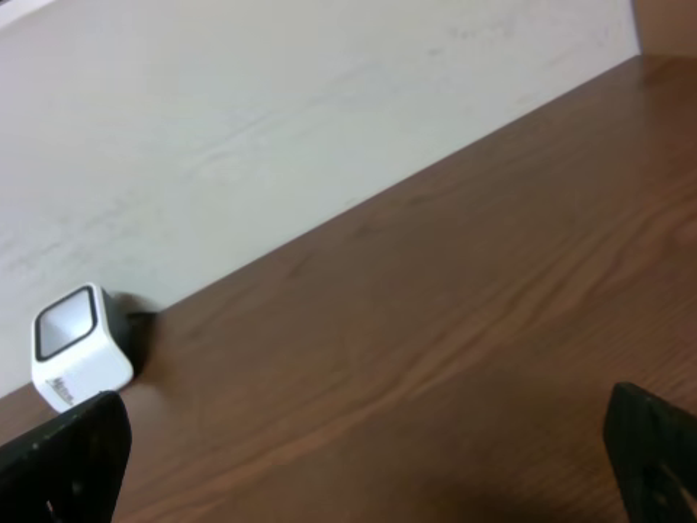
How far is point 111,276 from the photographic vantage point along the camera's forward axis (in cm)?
58.7

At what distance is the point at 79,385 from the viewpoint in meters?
0.480

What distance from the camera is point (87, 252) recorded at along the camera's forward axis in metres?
0.569

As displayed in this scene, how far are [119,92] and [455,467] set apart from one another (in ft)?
1.615

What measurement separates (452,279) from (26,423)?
0.493 metres

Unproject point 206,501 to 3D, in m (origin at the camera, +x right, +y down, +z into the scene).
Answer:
(-0.097, 0.165, 0.325)

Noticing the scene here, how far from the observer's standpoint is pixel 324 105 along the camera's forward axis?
0.553 m

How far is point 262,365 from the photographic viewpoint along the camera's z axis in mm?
425

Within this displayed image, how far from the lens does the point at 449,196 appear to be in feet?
1.720

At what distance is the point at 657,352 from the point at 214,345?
0.389 m

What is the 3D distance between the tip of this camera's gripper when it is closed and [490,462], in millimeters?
194

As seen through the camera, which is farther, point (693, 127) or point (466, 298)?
point (693, 127)

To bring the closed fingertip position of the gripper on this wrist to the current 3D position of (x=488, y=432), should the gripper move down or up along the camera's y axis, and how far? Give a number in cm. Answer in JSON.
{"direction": "down", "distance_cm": 6.5}

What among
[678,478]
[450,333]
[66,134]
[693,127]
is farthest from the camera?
[66,134]

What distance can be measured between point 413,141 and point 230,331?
0.319 meters

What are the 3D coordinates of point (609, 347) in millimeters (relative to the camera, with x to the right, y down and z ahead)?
(158, 52, 281)

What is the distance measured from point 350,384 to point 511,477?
0.140 m

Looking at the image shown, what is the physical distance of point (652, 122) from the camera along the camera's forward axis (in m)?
0.460

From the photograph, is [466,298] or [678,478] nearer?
[678,478]

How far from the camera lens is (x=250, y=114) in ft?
1.777

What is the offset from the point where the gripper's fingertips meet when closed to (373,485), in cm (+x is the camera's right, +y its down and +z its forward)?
(1.3, 9.8, 18.3)

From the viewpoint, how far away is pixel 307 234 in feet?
1.993

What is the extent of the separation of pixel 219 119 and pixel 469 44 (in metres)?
0.308

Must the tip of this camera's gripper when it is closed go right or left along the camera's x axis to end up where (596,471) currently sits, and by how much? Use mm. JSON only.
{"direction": "right", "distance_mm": 120}

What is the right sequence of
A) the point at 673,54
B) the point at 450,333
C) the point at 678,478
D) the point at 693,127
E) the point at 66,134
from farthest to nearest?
the point at 673,54 → the point at 66,134 → the point at 693,127 → the point at 450,333 → the point at 678,478

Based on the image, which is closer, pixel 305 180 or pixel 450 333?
pixel 450 333

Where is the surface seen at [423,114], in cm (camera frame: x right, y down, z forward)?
(9.3, -18.3, 58.0)
